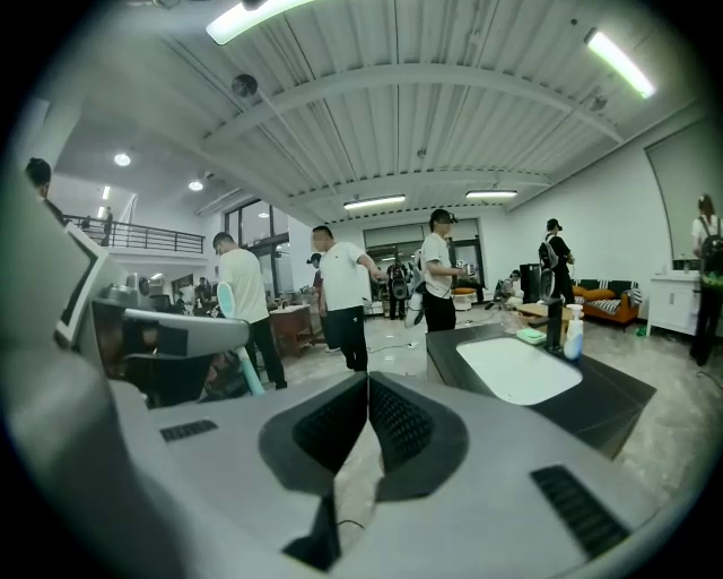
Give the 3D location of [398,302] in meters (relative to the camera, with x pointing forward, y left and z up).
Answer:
(4.141, -0.738, -0.358)

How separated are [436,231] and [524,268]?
359.2 centimetres

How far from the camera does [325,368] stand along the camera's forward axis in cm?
209.1

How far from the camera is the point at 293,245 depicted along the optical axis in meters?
4.637

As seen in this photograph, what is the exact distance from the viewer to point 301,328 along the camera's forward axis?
8.439 feet

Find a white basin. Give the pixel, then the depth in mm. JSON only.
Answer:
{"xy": [514, 368], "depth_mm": 406}

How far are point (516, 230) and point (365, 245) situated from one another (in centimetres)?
436.6

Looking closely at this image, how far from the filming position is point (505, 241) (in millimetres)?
3925

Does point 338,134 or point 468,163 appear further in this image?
point 468,163

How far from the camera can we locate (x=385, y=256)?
471.8 centimetres

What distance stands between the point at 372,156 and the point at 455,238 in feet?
11.377

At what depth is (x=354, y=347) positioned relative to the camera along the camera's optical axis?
62.94 inches

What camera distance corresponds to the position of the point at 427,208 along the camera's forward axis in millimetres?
4334

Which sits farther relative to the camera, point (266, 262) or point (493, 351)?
point (266, 262)

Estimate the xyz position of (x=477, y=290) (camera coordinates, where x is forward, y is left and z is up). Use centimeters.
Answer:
(416.9, -295.3, -5.6)

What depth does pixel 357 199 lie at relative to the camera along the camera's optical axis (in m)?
3.411

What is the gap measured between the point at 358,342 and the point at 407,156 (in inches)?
103.41

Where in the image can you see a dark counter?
[610, 406]

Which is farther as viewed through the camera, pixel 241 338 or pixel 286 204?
pixel 286 204
